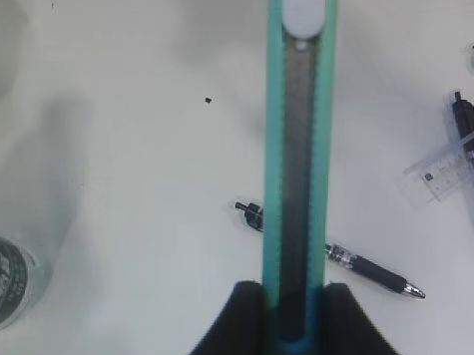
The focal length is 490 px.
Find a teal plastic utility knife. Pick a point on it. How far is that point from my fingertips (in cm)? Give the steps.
Where the fingertips would meet: pixel (292, 320), depth ≈ 12.0 cm
Teal plastic utility knife: pixel (301, 167), depth ≈ 10.6 cm
Forward = object depth − fingertip depth = 10.6 − 12.0 = -1.4 cm
Right of the fingertips ≈ 0.2 cm
Down from the fingertips ≈ -3.7 cm
Total distance = √(forward² + right² + down²) = √((-1.4)² + 0.2² + (-3.7)²) = 4.0 cm
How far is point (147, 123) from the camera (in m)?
0.366
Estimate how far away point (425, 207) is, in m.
0.364
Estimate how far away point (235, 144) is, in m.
0.366
